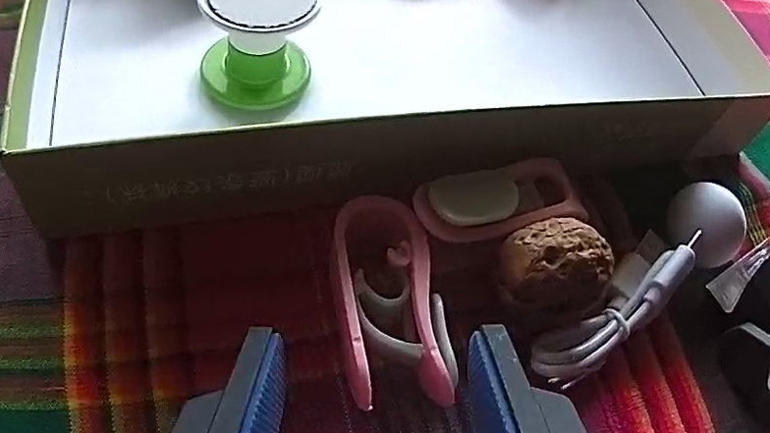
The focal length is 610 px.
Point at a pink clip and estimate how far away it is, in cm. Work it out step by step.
Location: (382, 237)
Endpoints: (338, 308), (438, 297)
Size in pixels = sqrt((438 - 338)**2 + (308 - 297)**2) = 101 px
True size ~ 2.3 cm
Depth = focal length * true size / size in pixels = 610 * 2.3 / 101 = 13.9 cm
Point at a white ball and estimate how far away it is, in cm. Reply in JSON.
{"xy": [704, 206], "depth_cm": 15.6}
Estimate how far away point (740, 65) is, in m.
0.197
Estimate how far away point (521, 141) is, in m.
0.155
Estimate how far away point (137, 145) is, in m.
0.120
